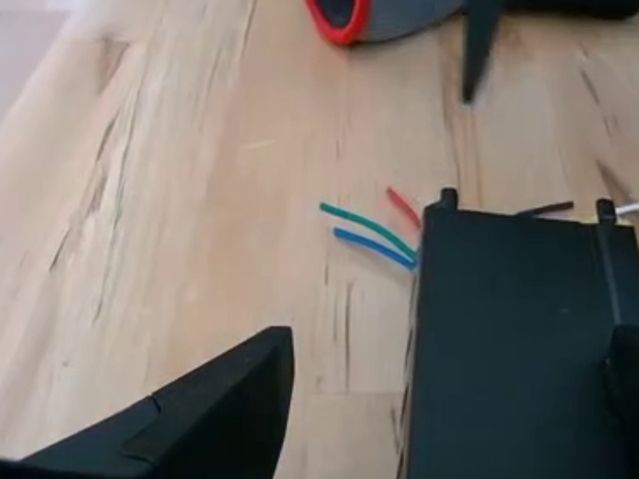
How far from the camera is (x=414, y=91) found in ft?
0.637

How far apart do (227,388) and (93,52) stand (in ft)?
0.584

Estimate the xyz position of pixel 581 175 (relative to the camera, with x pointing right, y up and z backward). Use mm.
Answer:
(81, 20, -163)

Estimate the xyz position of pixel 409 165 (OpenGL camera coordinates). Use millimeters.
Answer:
(29, 23, -173)

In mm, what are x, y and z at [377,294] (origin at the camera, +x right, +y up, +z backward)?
(16, -15, -147)

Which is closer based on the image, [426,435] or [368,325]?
[426,435]

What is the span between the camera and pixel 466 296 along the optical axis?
0.121 metres

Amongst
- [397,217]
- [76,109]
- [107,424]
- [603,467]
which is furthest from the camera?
[76,109]

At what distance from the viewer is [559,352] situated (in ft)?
0.355

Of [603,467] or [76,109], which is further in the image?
[76,109]

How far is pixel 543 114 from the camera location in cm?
18.1

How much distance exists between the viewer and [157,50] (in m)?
0.215

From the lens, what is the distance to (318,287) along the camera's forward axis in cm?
15.0

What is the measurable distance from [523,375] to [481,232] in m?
0.039

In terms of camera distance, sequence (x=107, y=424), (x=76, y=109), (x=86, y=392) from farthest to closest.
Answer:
1. (x=76, y=109)
2. (x=86, y=392)
3. (x=107, y=424)

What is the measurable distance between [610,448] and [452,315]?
0.041 m

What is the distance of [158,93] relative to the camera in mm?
201

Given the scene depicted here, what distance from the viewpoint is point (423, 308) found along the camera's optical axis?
0.399ft

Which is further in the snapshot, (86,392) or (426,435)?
(86,392)

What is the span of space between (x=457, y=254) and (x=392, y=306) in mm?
24

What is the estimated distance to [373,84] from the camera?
19.8 cm

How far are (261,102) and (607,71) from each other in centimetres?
12.5

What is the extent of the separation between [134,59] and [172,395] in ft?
0.545
